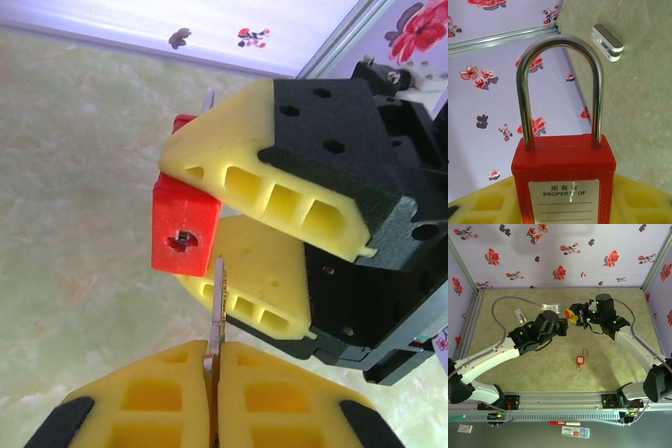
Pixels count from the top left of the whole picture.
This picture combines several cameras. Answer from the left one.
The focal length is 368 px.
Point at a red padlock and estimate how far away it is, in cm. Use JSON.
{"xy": [185, 227], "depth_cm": 11.5}
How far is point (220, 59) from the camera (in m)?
0.680
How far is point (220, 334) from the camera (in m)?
0.089
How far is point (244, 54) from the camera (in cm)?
69.0
